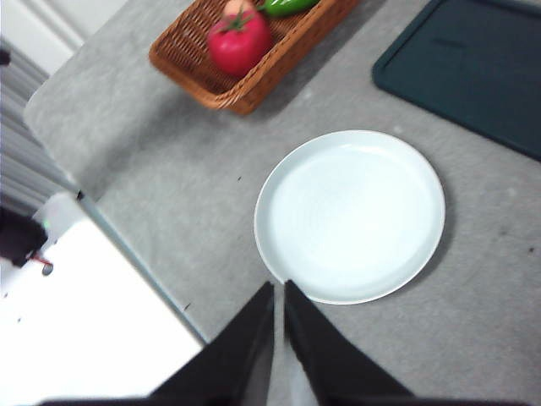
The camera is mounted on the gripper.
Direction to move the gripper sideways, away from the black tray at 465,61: left.
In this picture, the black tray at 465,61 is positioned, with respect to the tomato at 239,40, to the right.
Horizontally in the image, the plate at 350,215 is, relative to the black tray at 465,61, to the left.
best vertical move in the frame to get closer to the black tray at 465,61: up
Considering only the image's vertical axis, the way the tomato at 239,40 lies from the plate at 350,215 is up.
